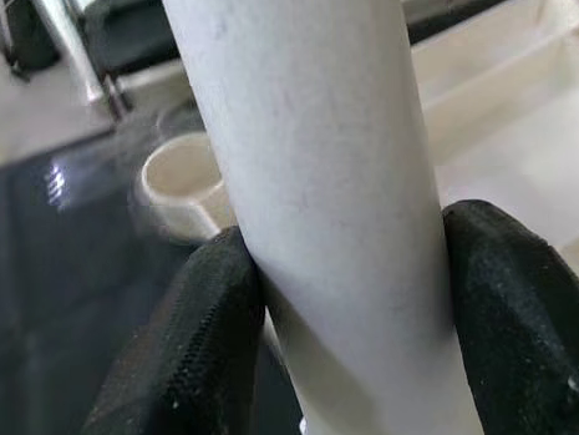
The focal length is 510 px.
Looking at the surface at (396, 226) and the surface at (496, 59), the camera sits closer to the surface at (396, 226).
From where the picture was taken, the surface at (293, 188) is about 7 centimeters away.
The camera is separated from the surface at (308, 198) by 7 centimeters.
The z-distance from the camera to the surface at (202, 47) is 7 centimeters.
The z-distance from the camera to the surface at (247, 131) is 7 centimeters.
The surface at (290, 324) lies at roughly 9 centimeters from the camera.
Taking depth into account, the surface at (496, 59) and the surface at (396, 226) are 27 centimeters apart.
